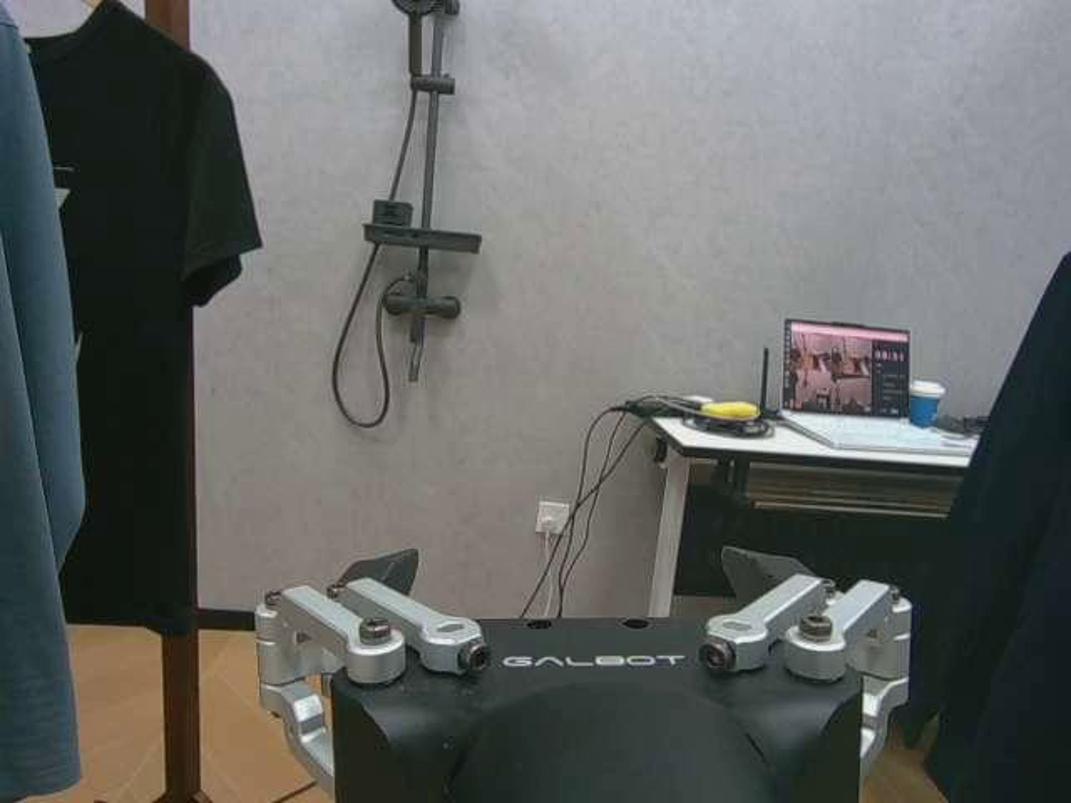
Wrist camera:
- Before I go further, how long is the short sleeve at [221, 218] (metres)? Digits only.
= 0.198
